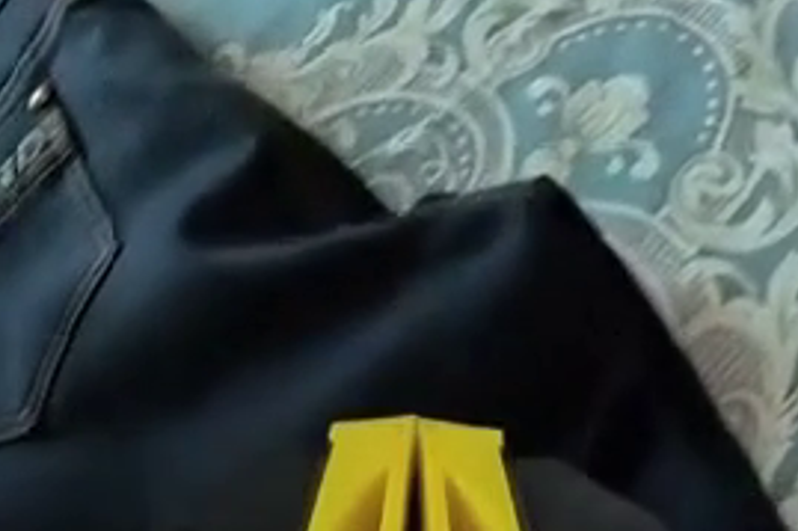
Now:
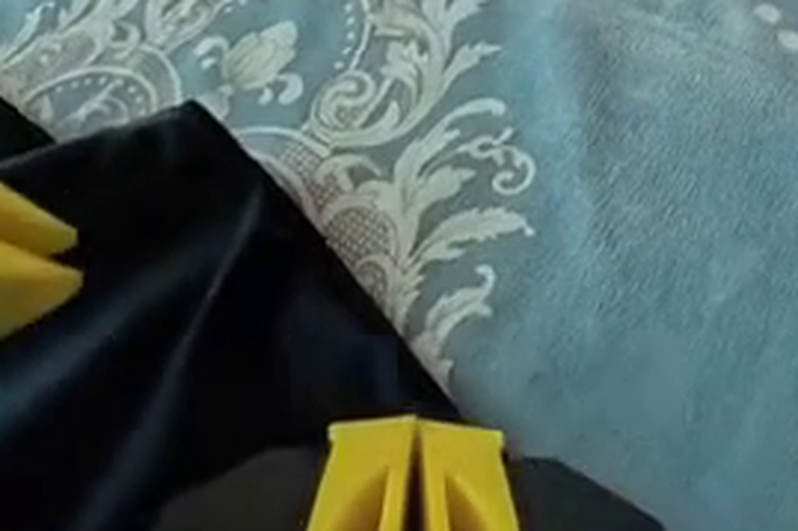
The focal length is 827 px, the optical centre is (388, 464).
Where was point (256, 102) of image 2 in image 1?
[604, 170]
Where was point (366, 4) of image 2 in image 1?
[728, 66]
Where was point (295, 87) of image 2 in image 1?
[649, 159]
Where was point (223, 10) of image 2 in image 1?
[559, 45]
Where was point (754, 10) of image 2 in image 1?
out of view
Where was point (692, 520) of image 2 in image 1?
out of view
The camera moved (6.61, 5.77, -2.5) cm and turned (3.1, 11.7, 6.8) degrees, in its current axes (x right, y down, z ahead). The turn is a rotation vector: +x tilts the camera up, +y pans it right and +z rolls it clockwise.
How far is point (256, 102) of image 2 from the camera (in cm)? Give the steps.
Match in image 1: (604, 170)
Lens distortion: too large to triangulate
Estimated depth ≈ 35.1 cm
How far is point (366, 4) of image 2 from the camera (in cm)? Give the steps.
Match in image 1: (728, 66)
Lens distortion: too large to triangulate
Estimated depth ≈ 35.5 cm
